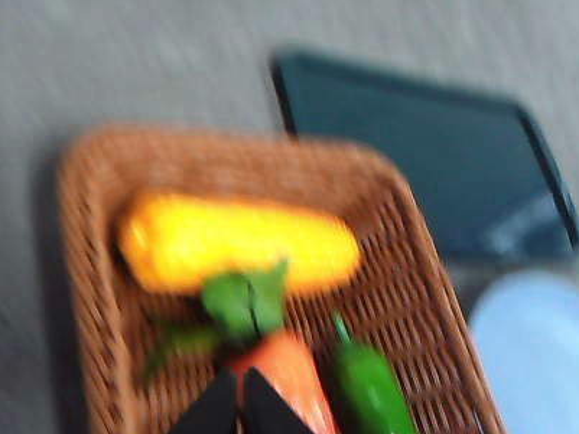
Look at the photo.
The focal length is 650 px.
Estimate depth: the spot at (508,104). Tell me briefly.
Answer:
I'd estimate 23.8 in.
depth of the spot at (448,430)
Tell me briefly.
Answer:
About 13.0 in from the camera.
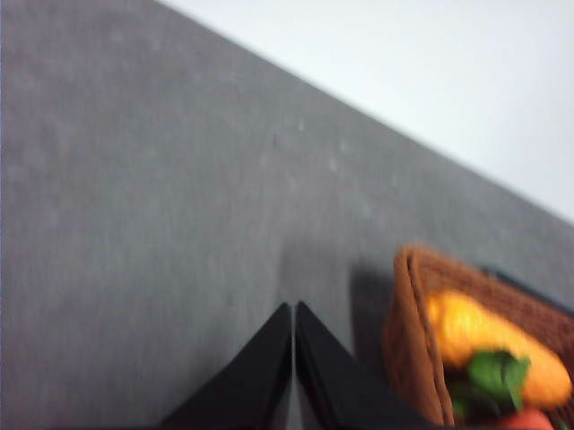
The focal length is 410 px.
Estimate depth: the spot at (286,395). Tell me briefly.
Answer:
I'd estimate 4.2 in.
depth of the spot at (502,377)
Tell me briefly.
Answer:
About 10.2 in from the camera.
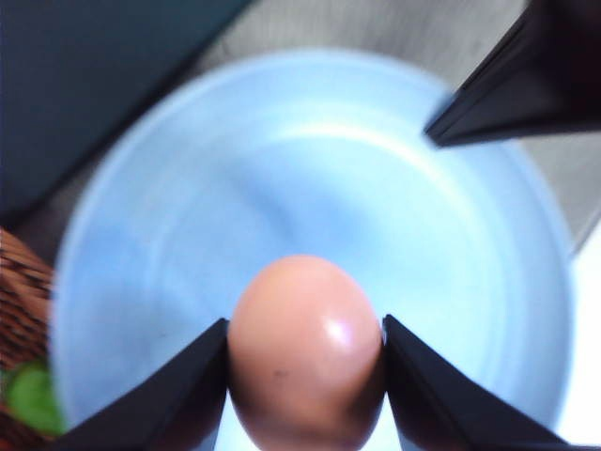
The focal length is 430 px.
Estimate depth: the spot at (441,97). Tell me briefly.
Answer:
I'd estimate 7.2 in.
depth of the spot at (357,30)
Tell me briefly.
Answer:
About 11.2 in from the camera.
